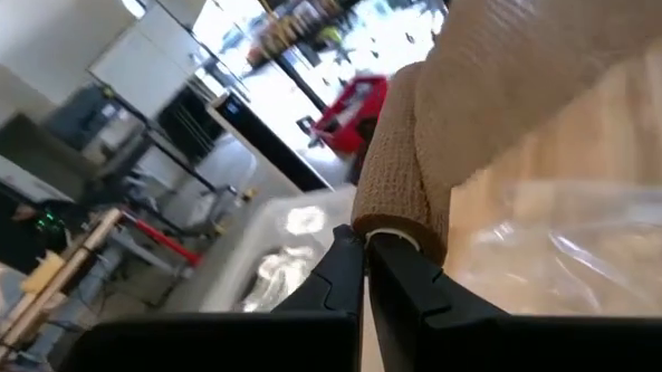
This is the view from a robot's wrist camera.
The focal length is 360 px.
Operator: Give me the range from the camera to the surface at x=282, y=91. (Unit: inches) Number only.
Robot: 169.1
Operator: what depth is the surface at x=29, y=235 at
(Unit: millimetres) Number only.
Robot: 3115
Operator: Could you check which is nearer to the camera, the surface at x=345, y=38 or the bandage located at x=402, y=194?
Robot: bandage located at x=402, y=194
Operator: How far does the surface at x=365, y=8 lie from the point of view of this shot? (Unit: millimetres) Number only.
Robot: 3197
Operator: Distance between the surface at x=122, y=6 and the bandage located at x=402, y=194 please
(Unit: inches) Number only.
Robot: 207.1
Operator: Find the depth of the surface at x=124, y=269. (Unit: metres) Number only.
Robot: 3.141
